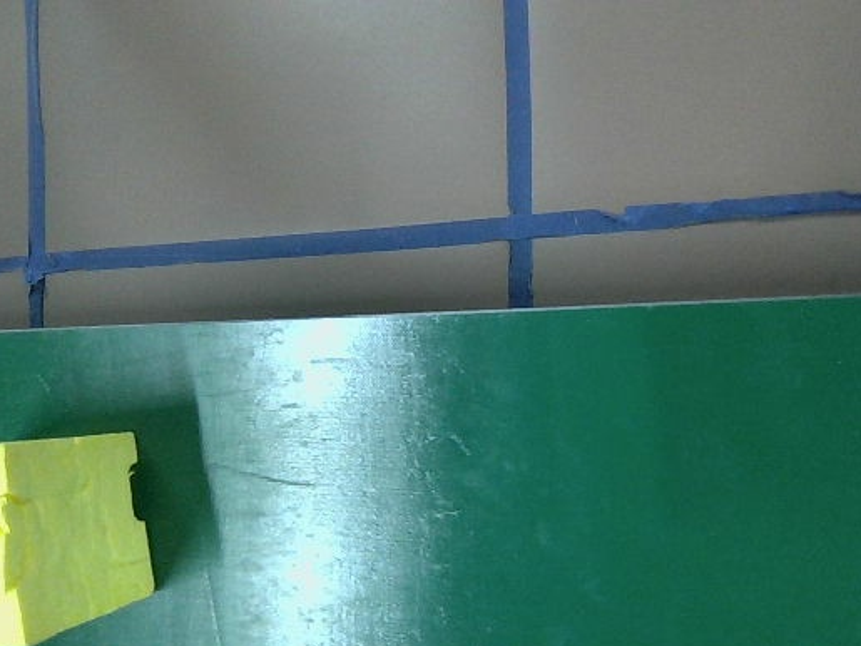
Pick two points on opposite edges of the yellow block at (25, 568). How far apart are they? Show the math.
Real span ~ 6.4 cm
Edge pixels: (15, 442), (31, 644)
Apparent span = sqrt((31 - 15)**2 + (644 - 442)**2) = 203 px
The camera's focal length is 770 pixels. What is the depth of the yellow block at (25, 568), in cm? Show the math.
Depth = focal length * real span / apparent span = 770 * 6.4 / 203 = 24.3 cm
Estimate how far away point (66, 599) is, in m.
0.258
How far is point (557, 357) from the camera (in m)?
0.248
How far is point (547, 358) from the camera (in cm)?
24.9
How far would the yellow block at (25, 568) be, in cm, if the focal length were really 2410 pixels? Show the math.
Depth = focal length * real span / apparent span = 2410 * 6.4 / 203 = 76.0 cm
